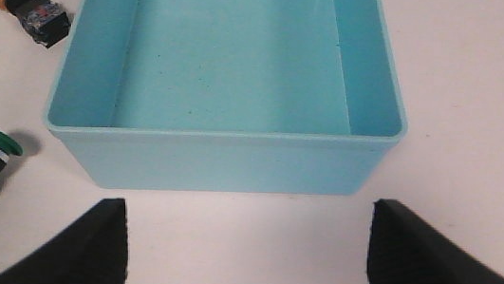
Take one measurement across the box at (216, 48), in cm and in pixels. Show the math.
Physical size ≈ 23.4 cm
Edges: (68, 48), (388, 48)
Apparent size = 388 - 68 = 320 px
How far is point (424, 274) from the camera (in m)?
0.086
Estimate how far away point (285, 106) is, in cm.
43.4
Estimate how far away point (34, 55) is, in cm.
46.0
